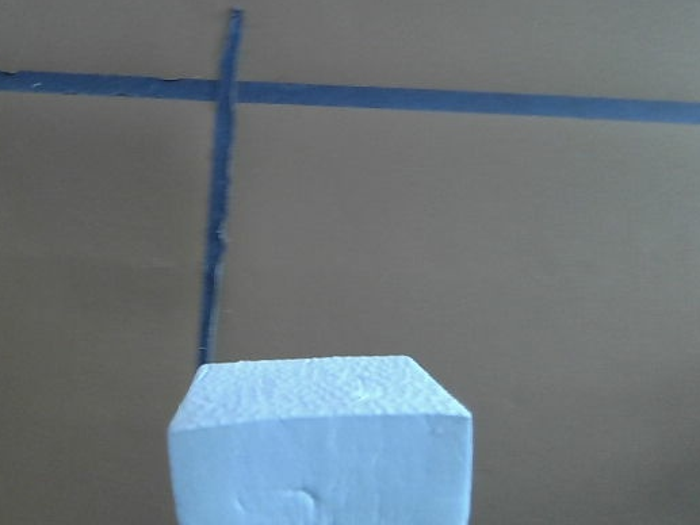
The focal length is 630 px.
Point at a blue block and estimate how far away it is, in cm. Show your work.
Position in the image: (358, 440)
Opposite edges: (169, 440), (471, 440)
Apparent size = 471 - 169 = 302 px
True size ≈ 4.3 cm
Depth = focal length × true size / apparent size = 630 × 4.3 / 302 = 9.0 cm
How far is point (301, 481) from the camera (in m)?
0.090
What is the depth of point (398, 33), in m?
0.290
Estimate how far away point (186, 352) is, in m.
0.290
